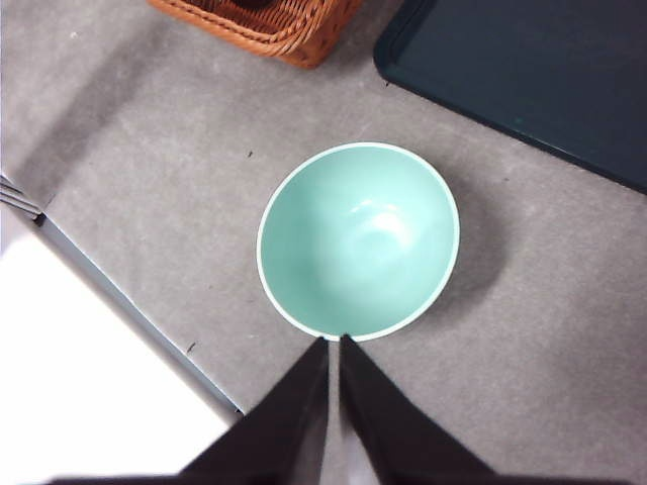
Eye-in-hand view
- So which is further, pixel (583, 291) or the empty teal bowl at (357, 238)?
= empty teal bowl at (357, 238)
